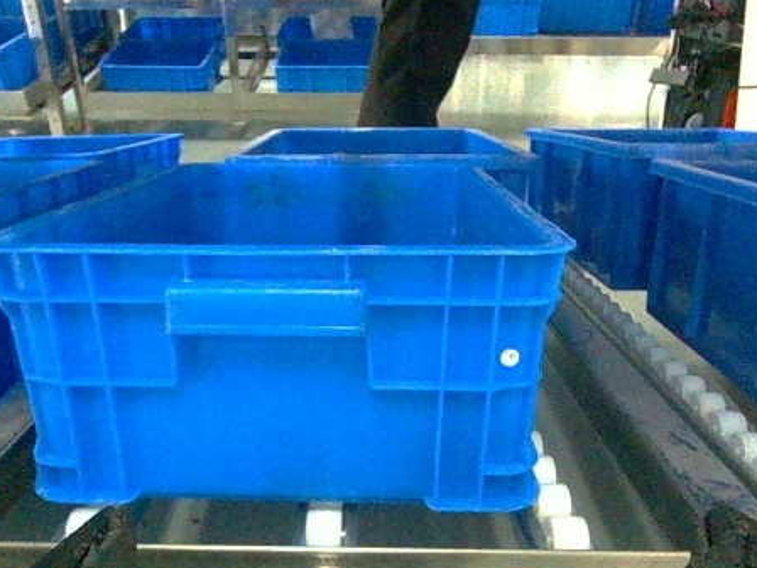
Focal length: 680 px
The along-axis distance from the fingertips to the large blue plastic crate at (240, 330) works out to 0.23m.
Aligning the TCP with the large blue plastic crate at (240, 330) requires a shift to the left.
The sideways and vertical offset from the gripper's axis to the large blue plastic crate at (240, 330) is 0.07m to the left and 0.08m down.
